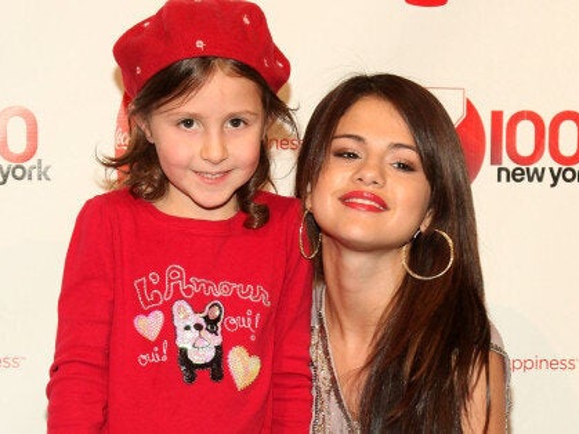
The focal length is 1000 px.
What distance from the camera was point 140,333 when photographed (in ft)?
4.67

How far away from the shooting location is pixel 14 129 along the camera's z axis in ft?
6.10

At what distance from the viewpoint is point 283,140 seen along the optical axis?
194 cm

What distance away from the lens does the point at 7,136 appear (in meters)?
1.86

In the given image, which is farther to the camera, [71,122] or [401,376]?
[71,122]

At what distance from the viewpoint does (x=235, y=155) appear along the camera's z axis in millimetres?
1415

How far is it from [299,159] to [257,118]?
203 millimetres

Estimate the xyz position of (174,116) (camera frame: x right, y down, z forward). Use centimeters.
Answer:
(-16, -14, 141)

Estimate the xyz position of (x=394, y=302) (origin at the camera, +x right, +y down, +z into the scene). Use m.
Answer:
(0.17, 0.14, 1.64)

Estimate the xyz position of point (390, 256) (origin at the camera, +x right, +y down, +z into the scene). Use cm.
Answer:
(16, 6, 163)

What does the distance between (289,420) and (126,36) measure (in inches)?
25.2

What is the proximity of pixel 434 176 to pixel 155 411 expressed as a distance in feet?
1.79

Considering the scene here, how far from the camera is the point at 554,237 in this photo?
200 centimetres

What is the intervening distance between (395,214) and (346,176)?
10 cm

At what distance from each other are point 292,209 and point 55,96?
556 mm

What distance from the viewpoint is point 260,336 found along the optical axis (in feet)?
4.91

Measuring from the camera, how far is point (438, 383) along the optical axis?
5.07 ft

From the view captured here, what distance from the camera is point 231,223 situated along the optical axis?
1522 millimetres

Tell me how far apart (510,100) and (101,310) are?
973 millimetres

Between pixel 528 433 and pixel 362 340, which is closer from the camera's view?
pixel 362 340

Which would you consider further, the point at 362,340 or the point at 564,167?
the point at 564,167
